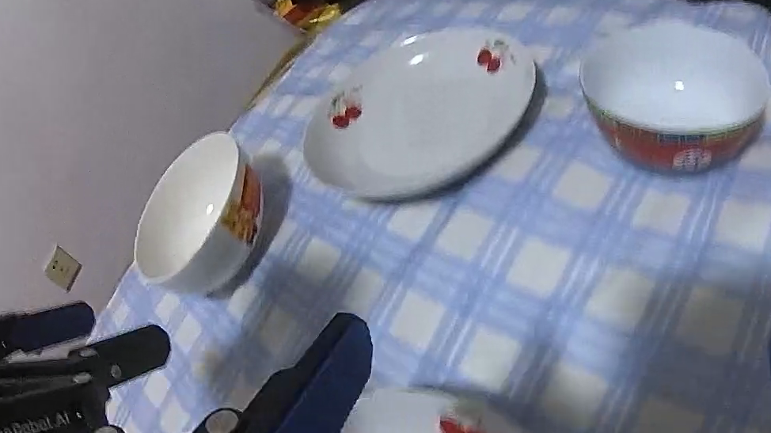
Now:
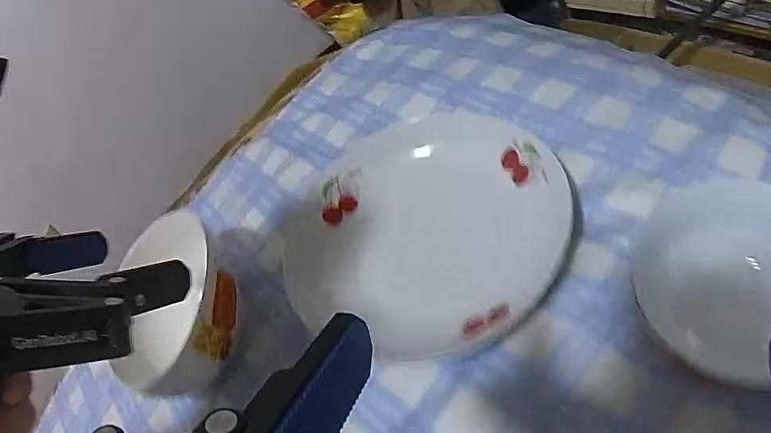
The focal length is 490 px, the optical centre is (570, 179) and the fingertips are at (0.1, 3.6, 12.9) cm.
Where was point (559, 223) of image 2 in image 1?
[526, 84]
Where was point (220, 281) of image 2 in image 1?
[248, 175]
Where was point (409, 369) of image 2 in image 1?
[412, 210]
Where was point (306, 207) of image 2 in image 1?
[318, 121]
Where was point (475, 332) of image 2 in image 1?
[464, 165]
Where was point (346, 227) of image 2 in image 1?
[352, 128]
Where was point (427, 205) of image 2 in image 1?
[420, 99]
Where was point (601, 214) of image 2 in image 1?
[560, 79]
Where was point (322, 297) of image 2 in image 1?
[336, 177]
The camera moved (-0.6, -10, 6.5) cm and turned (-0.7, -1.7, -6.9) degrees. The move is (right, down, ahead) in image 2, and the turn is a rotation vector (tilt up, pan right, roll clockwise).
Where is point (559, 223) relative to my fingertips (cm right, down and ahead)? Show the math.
In image 1: (526, 84)
Lens distortion: small
Corrected for the turn = (526, 84) rotated by (0.7, 1.7, 6.9) degrees = (553, 74)
Parallax in y = 74 − 223 = -149 px
Pixels from centre = 74 − 179 = -105 px
Depth = (focal length × move down − pixels from centre × move ahead) / parallax = (490 × (-10) − (-105) × 6.5) / (-149) = (-4900 − (-682.5)) / (-149) = -4217.5 / (-149) = 28.3 cm
Right of the camera = (x − centre x) × depth / focal length = (559 − 570) × 28.3 / 490 = -0.6 cm
Down from the camera = (y − centre y) × depth / focal length = (223 − 179) × 28.3 / 490 = 2.5 cm
From the fingertips = (right, down, depth) − fingertips = (-0.6, 2.5, 28.3) − (0.1, 3.6, 12.9) = (-0.7, -1.1, 15.4) cm
Between the fingers? no
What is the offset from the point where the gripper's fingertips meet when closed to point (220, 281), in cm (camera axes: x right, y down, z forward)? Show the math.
In image 1: (248, 175)
Lens distortion: too large to triangulate
Estimated depth ≈ 24.3 cm
Right of the camera ≈ -21.9 cm
Down from the camera ≈ 6.4 cm
From the fingertips = (right, down, depth) − fingertips = (-21.9, 6.4, 24.3) − (0.1, 3.6, 12.9) = (-22.0, 2.8, 11.4) cm
Between the fingers? no
